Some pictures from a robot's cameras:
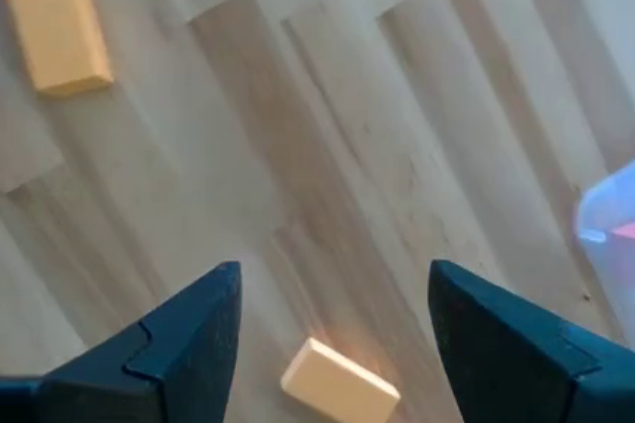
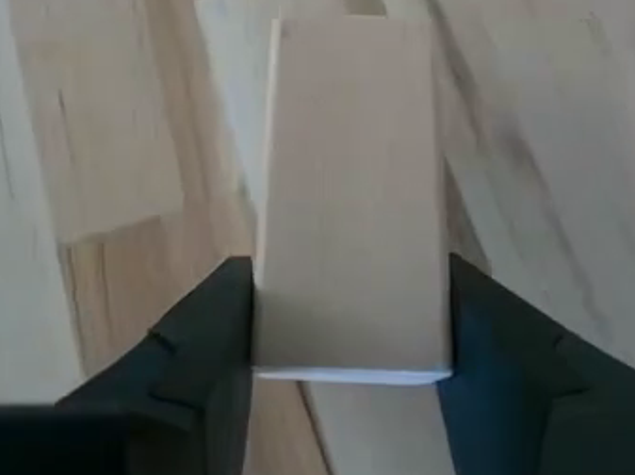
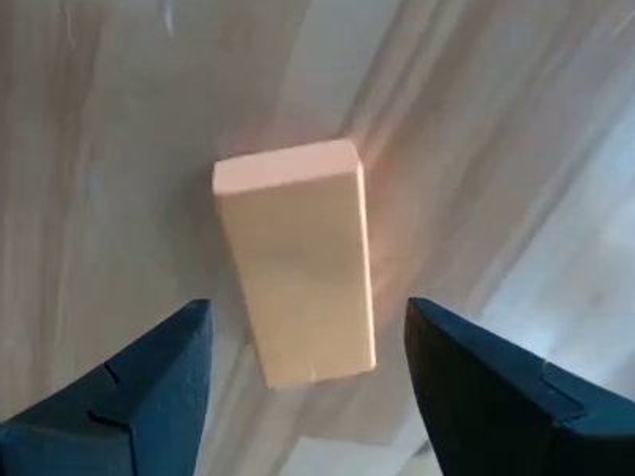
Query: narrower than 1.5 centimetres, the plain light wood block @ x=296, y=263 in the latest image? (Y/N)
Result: N
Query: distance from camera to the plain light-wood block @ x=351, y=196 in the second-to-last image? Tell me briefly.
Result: The depth is 9.5 centimetres.
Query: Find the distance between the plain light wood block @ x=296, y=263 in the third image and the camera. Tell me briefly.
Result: Approximately 11.4 centimetres.
